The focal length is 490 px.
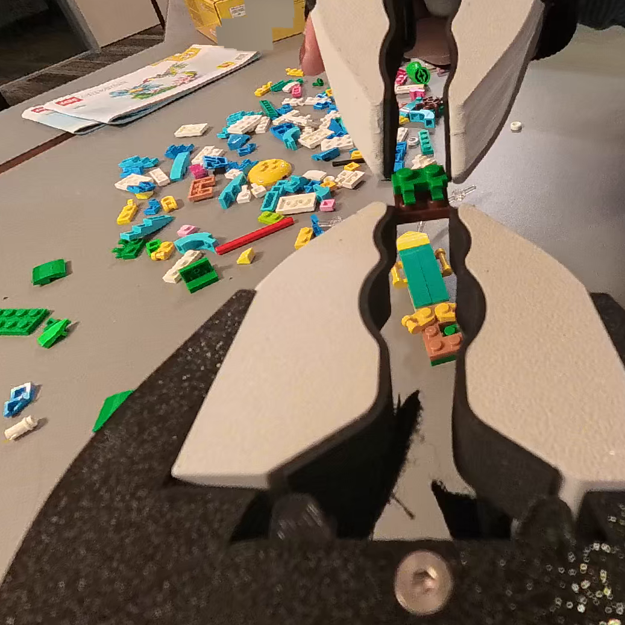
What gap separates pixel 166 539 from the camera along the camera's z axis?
6.6 centimetres

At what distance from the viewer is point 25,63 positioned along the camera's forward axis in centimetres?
369.8

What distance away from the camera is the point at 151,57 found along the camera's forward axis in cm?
66.0

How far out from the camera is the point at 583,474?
0.061m

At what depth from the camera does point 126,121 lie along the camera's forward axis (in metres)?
0.494

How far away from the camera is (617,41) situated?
14.66 inches

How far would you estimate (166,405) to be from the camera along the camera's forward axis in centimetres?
8.1

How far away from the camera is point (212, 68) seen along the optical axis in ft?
1.825

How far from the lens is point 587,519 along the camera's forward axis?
0.060 meters

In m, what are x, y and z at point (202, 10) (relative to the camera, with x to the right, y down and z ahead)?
(-0.136, -0.399, 0.628)
